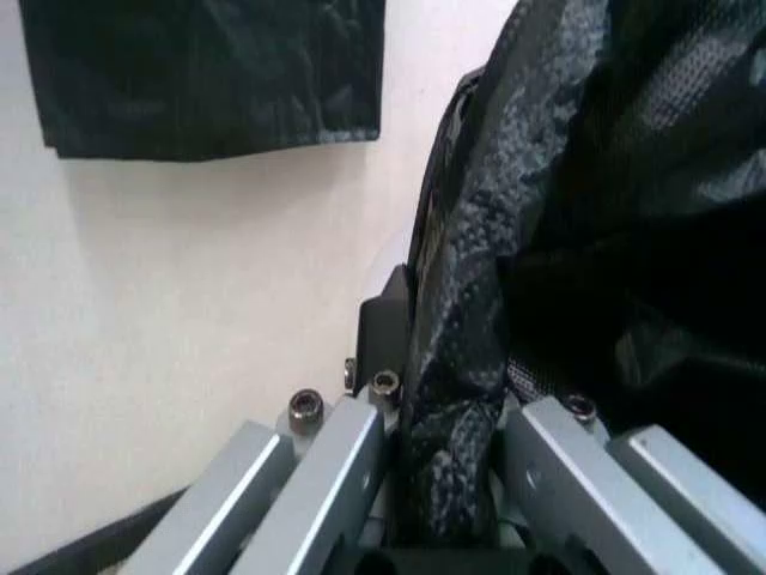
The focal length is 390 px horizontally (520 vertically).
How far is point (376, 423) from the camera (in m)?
0.083
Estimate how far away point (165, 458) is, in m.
0.485
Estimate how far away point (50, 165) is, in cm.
31.4
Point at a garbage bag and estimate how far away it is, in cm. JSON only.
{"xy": [193, 80], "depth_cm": 30.2}
